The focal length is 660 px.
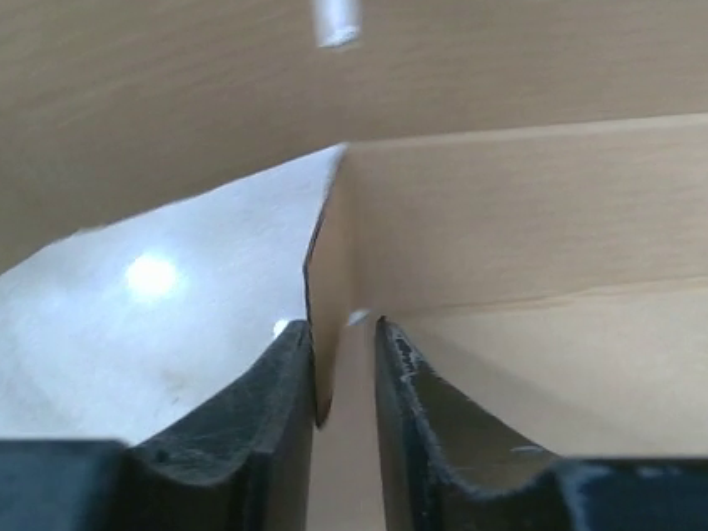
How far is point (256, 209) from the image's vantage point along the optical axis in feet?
0.689

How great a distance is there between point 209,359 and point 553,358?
0.110 meters

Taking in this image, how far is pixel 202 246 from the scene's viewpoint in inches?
8.44

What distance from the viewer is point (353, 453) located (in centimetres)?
17.5

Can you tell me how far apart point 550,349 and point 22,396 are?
0.595 ft

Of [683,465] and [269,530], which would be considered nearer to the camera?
[683,465]

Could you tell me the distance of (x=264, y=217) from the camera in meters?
0.209

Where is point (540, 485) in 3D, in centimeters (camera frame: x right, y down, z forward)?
(1.0, 1.2, 3.6)

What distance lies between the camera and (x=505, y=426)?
0.087m

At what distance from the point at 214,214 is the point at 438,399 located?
0.135m

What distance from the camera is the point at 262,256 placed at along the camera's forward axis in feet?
0.691

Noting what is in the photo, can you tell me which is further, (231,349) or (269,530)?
(231,349)

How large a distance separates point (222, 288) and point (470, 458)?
0.152m

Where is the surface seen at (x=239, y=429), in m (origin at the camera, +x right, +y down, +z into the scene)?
(-0.015, 0.021, 0.084)

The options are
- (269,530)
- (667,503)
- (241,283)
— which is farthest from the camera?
(241,283)

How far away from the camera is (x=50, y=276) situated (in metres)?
0.227

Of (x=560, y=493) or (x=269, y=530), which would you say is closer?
(x=560, y=493)

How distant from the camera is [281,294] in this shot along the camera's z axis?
210mm

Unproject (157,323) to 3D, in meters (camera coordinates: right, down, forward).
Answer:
(-0.066, 0.019, 0.220)

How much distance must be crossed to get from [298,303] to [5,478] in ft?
0.577

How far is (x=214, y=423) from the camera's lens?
8.7 centimetres

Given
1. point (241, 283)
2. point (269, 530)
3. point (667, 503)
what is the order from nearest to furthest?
1. point (667, 503)
2. point (269, 530)
3. point (241, 283)

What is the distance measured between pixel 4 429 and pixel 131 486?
0.758 feet
